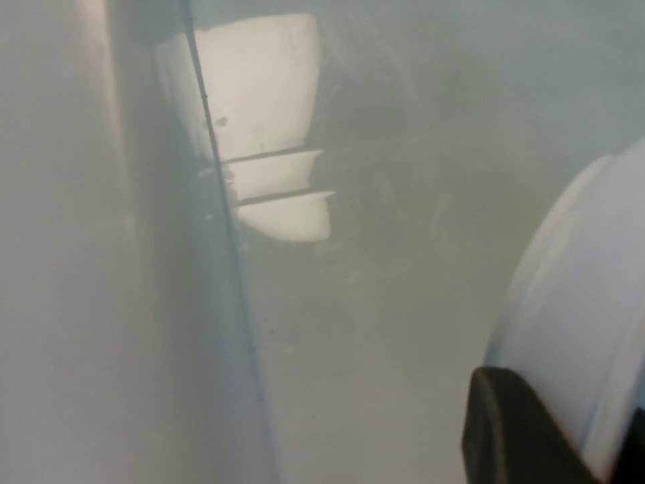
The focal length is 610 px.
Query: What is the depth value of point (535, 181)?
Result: approx. 26.1 cm
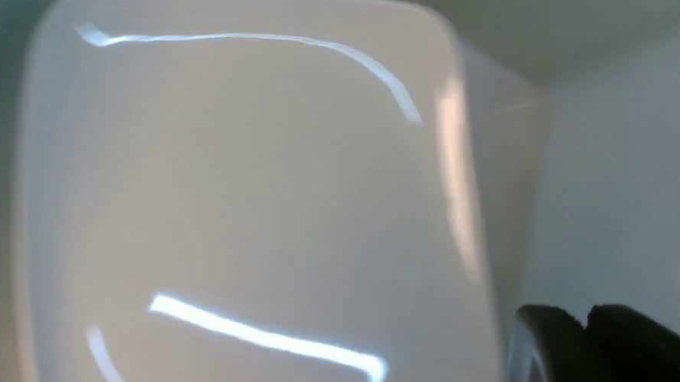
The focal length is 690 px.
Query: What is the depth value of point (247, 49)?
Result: approx. 34.4 cm
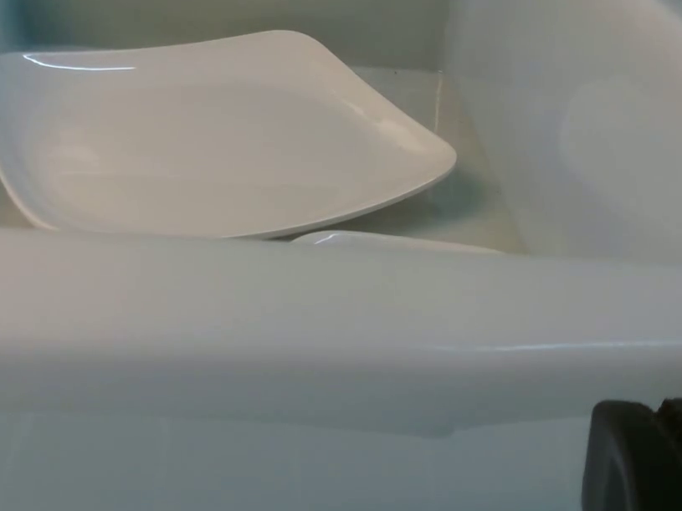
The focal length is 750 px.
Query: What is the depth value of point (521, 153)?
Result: approx. 42.1 cm
